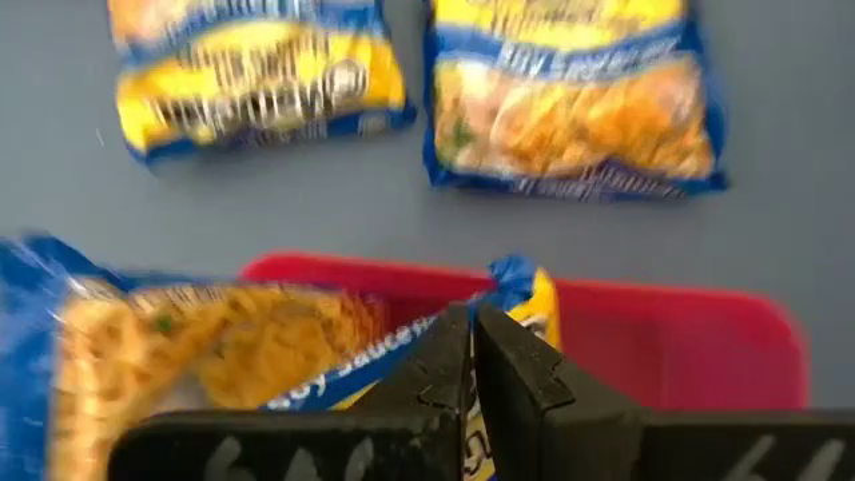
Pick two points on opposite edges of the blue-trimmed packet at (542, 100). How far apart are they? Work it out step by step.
Actual size ≈ 13.1 cm
Edge pixels: (429, 100), (720, 100)
Size in the image = 720 - 429 = 291 px
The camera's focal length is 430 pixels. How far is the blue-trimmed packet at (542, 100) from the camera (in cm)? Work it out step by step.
Depth = focal length * actual size / size in the image = 430 * 13.1 / 291 = 19.4 cm
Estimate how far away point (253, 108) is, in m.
0.183
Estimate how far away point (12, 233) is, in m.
0.199
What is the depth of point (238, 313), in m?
0.109
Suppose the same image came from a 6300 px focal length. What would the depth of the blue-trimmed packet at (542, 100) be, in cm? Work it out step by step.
Depth = focal length * actual size / size in the image = 6300 * 13.1 / 291 = 283.6 cm
